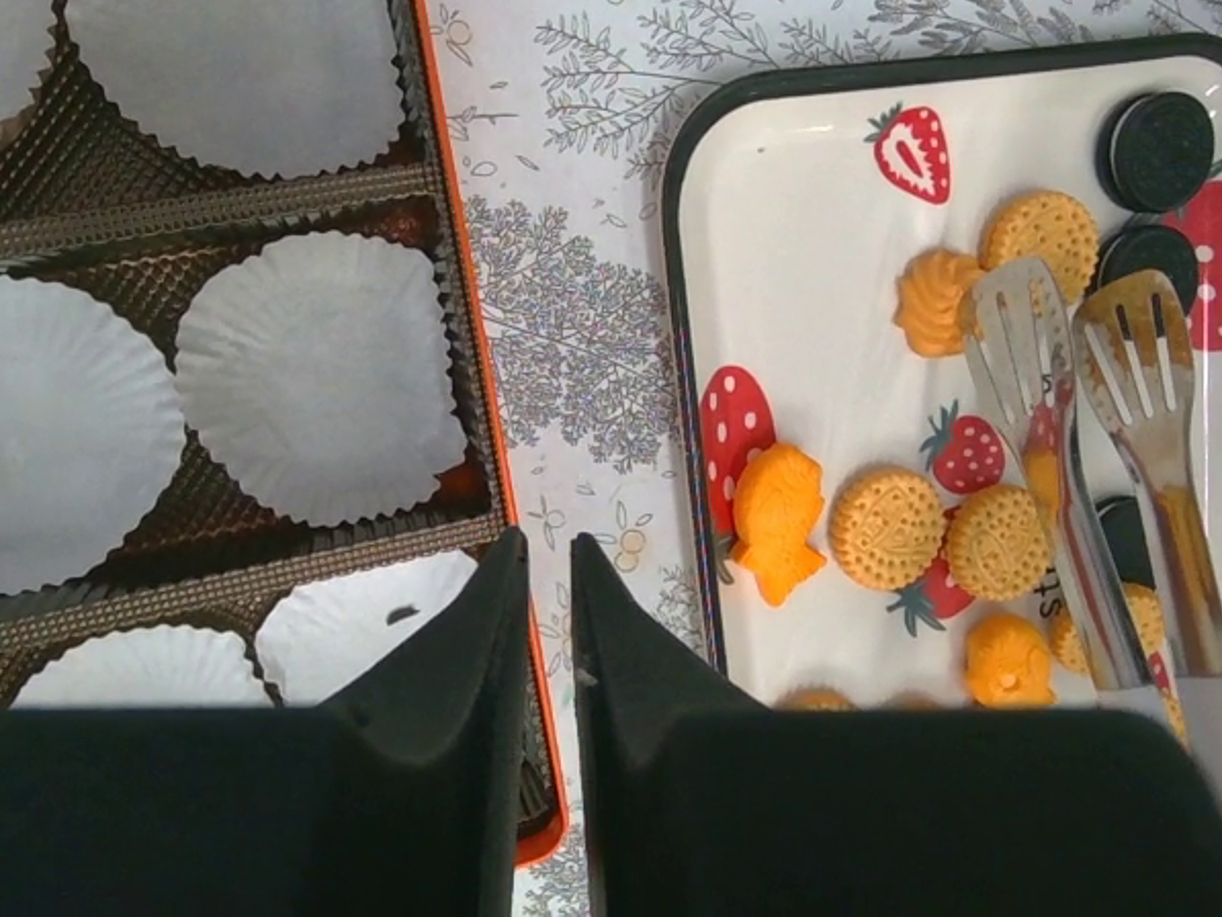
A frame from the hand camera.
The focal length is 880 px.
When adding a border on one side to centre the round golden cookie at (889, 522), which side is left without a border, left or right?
left
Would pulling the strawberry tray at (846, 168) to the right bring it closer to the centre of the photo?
no
